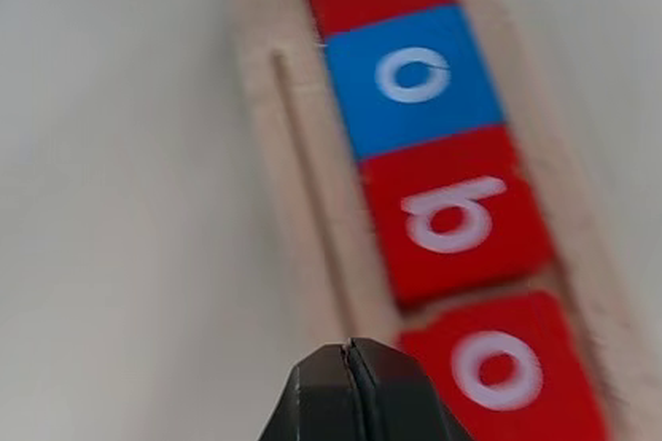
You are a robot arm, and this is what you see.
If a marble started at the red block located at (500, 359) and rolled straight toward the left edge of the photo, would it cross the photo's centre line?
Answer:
Yes.
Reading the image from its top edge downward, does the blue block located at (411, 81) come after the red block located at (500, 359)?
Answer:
No.
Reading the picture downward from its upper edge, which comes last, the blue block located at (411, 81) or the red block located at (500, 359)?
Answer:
The red block.
